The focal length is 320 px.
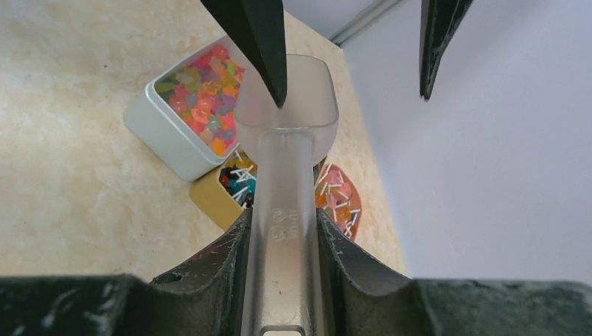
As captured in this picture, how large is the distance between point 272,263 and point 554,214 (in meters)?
0.590

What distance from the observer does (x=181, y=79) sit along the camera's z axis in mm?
361

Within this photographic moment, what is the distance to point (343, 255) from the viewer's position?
92 mm

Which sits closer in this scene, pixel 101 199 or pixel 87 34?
pixel 101 199

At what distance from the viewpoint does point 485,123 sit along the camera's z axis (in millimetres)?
596

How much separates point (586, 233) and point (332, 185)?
39.7 cm

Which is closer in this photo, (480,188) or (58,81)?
(58,81)

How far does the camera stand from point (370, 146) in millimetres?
724

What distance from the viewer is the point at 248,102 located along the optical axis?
165 millimetres

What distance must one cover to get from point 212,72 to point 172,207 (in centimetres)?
18.3

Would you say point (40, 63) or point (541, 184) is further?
point (541, 184)

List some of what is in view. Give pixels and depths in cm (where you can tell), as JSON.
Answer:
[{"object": "empty clear plastic scoop", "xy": [307, 110]}, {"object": "white square tin", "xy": [158, 135], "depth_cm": 31.0}]

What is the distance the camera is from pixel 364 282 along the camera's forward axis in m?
0.071

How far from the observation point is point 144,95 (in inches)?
11.33

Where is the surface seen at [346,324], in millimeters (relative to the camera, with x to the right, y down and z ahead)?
(11, 33, 67)

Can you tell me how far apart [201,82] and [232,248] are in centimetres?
32.9

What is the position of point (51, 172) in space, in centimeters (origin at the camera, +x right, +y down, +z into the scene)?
(-19.8, 0.4, 25.7)

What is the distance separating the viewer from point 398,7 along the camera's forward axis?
2.449 ft
